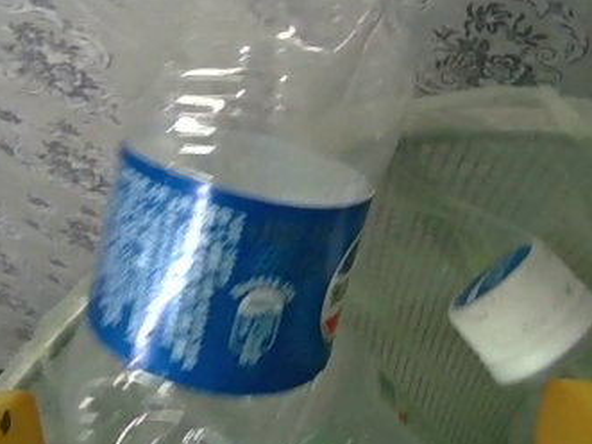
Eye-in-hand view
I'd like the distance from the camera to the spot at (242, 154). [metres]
0.127 metres
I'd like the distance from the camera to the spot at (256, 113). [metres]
0.127 metres
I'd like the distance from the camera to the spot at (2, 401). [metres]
0.086 metres
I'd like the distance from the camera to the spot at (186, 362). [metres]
0.137 metres
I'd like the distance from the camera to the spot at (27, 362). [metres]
0.203 metres
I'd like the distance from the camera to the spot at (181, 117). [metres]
0.127 metres
